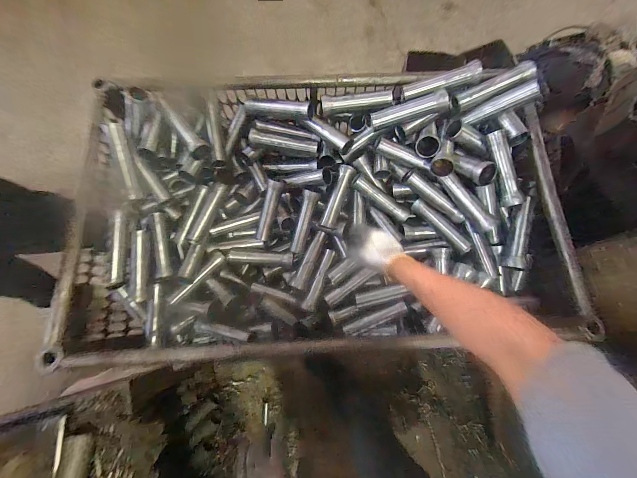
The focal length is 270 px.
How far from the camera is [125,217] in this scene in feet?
2.407

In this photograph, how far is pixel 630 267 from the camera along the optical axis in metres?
0.550

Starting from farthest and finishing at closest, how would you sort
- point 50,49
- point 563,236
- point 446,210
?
point 50,49
point 446,210
point 563,236

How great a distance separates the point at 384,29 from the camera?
4.943 ft

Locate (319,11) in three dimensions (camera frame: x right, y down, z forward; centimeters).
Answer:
(0.6, -121.8, 147.1)

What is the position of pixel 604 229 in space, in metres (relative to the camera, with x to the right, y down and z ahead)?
(1.067, -0.035, 1.023)

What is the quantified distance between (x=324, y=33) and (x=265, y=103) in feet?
3.507

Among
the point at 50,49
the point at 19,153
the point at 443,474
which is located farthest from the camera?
the point at 50,49

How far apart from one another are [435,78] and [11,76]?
1944mm

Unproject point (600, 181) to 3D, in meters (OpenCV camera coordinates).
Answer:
(1.033, -0.211, 1.005)

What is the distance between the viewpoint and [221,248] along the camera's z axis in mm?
854

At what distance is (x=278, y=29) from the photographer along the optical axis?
1.461m

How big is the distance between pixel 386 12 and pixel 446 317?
68.76 inches

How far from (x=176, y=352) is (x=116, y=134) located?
0.611 m

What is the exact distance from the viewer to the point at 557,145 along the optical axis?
49.80 inches

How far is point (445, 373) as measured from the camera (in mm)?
1106

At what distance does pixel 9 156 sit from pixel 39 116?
238 millimetres

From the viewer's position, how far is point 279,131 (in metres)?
0.779

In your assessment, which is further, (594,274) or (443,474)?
(443,474)

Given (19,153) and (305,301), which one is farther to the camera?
(19,153)

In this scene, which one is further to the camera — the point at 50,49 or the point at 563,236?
the point at 50,49

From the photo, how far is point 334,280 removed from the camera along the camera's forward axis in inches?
30.06

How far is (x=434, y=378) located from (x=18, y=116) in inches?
85.85
